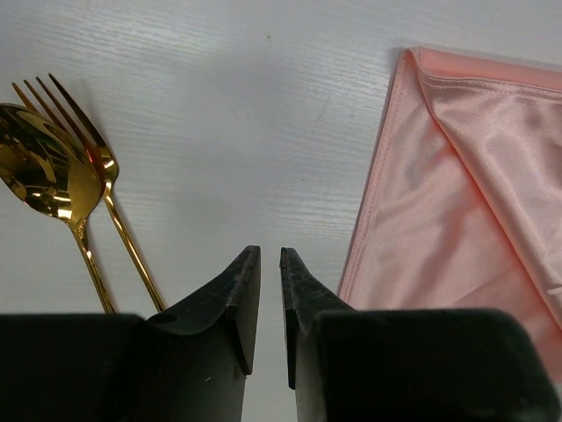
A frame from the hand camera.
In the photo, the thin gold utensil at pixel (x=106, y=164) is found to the left of the gripper.
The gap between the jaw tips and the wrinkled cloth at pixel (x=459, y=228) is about 153mm.
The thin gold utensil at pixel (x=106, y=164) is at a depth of 178mm.
